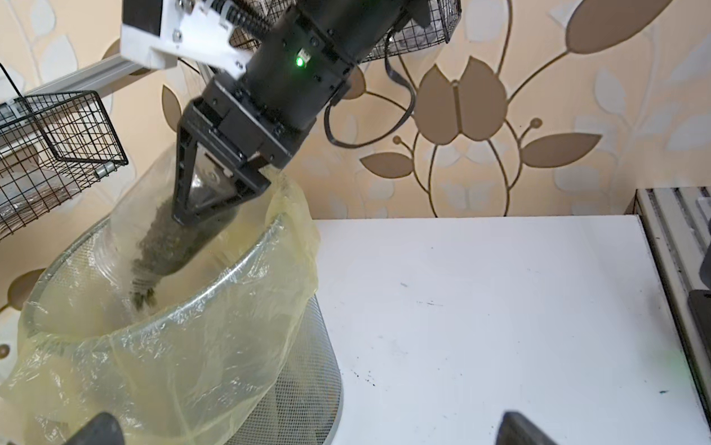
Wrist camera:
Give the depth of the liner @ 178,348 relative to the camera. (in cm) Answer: 24.7 centimeters
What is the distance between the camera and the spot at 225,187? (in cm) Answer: 25.6 centimeters
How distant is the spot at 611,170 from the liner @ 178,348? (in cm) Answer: 68.0 centimeters
